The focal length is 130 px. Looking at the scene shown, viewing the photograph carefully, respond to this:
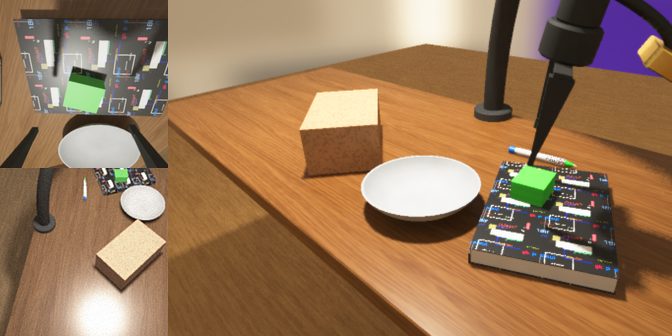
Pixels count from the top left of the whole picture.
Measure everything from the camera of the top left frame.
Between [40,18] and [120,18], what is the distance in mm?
117

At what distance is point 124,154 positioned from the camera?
31.5 centimetres

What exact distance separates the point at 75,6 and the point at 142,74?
143mm

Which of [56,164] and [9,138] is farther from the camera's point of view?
[56,164]

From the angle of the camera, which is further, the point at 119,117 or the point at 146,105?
the point at 119,117

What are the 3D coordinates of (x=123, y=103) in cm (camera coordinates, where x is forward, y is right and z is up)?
(23.3, 7.1, -3.4)

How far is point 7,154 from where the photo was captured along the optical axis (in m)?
0.362

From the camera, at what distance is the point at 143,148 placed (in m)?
0.115

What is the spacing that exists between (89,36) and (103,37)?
0.065 ft

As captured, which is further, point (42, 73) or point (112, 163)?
point (112, 163)

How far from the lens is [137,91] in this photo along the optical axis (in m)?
0.220

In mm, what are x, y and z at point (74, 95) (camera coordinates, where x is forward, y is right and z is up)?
(194, -14, -18)

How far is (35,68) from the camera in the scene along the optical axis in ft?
0.676

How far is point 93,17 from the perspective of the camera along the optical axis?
0.188 meters

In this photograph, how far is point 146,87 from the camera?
0.215 meters

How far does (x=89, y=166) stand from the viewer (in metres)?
0.336

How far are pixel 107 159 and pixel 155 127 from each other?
0.147 m
